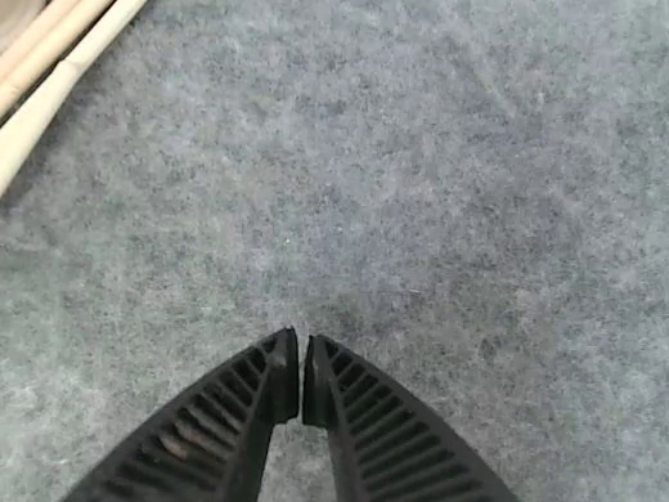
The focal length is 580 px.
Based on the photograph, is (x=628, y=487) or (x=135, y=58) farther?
(x=135, y=58)

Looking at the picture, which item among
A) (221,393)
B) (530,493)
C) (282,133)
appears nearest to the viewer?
(221,393)

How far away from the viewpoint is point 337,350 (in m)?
0.128

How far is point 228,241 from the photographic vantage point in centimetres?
16.1

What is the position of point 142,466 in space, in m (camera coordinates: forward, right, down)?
(0.088, -0.029, 0.033)

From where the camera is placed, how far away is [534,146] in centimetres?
17.5

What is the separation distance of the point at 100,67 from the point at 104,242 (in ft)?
0.175

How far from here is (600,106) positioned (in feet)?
0.590

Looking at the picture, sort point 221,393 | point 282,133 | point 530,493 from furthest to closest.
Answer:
point 282,133 → point 530,493 → point 221,393

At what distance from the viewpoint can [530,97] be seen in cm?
17.9

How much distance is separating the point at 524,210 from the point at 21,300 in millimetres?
140

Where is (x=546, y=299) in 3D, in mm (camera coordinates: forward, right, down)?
(163, 60, 14)

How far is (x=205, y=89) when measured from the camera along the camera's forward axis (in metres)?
0.172

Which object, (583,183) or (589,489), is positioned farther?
(583,183)

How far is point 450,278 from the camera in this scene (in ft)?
0.533

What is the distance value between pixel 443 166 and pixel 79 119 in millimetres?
106

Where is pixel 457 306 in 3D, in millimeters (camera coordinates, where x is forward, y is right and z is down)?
(161, 34, 16)

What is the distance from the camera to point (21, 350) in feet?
0.492

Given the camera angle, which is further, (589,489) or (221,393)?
(589,489)

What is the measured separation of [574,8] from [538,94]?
0.035 metres

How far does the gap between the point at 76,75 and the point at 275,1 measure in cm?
6.3

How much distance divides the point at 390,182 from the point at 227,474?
0.337 ft

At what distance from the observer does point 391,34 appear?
0.181 metres
